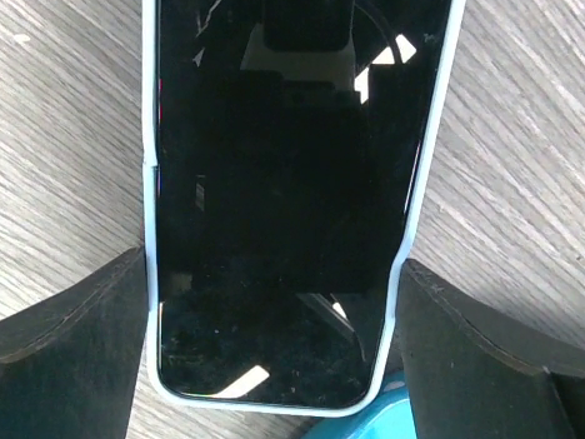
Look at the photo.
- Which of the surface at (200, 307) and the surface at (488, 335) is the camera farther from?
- Probably the surface at (200, 307).
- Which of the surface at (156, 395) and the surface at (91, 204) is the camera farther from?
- Probably the surface at (156, 395).
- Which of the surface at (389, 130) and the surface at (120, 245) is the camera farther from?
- Probably the surface at (120, 245).
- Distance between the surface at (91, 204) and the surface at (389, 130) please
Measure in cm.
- About 8.7 centimeters.
